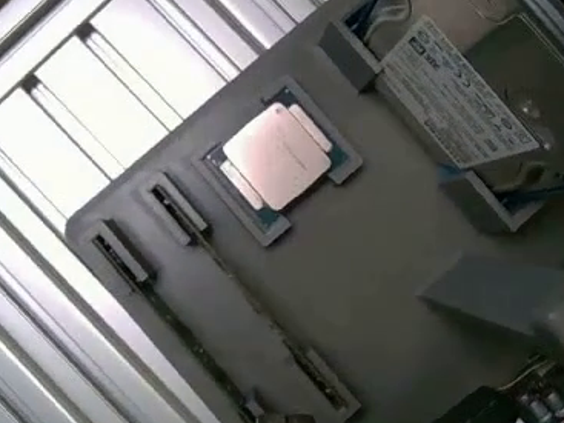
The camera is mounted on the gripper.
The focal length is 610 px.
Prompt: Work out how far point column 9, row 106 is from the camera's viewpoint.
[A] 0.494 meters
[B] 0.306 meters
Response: [B]

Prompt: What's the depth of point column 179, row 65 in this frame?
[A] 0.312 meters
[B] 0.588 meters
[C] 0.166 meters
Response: [A]

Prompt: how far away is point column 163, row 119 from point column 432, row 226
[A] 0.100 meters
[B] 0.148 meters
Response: [B]

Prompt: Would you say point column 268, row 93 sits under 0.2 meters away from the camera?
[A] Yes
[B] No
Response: [B]

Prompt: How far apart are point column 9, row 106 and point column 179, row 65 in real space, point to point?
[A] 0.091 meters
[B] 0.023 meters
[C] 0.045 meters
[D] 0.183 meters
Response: [A]

